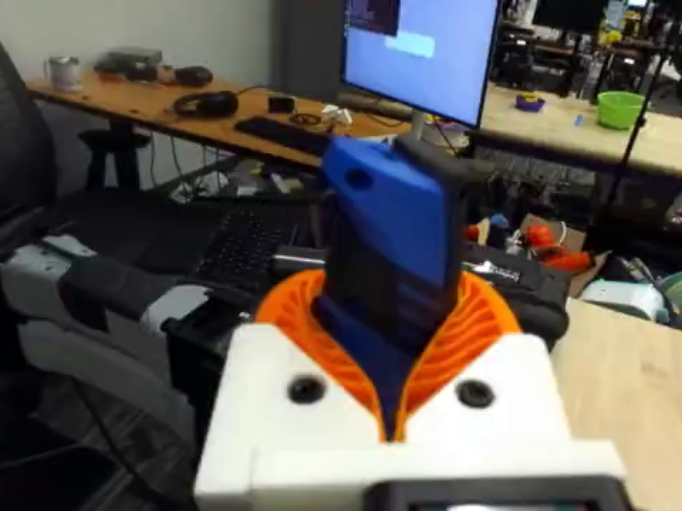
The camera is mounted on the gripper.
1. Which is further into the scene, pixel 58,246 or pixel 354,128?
pixel 354,128
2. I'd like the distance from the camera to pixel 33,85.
around 193 centimeters
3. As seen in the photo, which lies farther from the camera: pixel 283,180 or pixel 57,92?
pixel 283,180
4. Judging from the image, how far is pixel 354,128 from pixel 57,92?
around 105 centimeters
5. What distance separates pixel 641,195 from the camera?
around 229 centimeters
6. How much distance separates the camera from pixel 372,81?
around 169 centimeters
